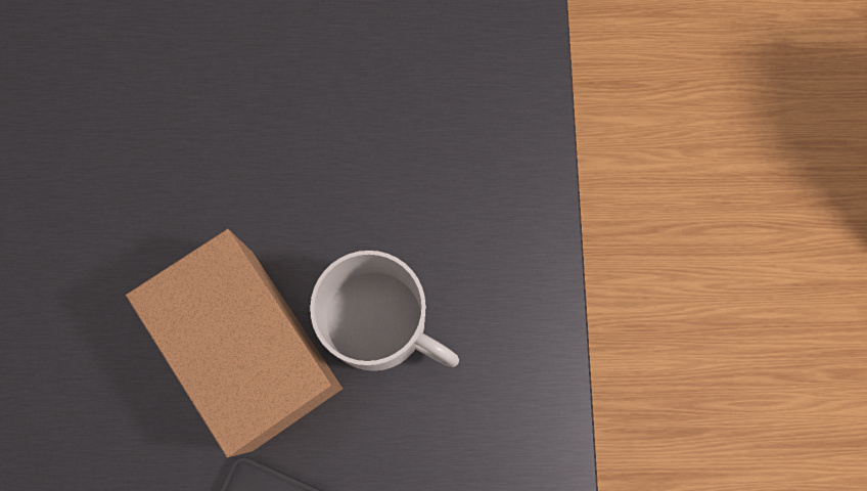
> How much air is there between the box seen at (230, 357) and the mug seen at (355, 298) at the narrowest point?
Roughly 1 centimetre
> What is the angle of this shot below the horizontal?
Roughly 78 degrees
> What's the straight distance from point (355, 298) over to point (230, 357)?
Roughly 13 centimetres
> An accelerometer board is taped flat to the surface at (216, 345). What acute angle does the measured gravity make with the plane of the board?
Roughly 90 degrees
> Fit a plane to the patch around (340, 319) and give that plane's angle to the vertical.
Roughly 90 degrees
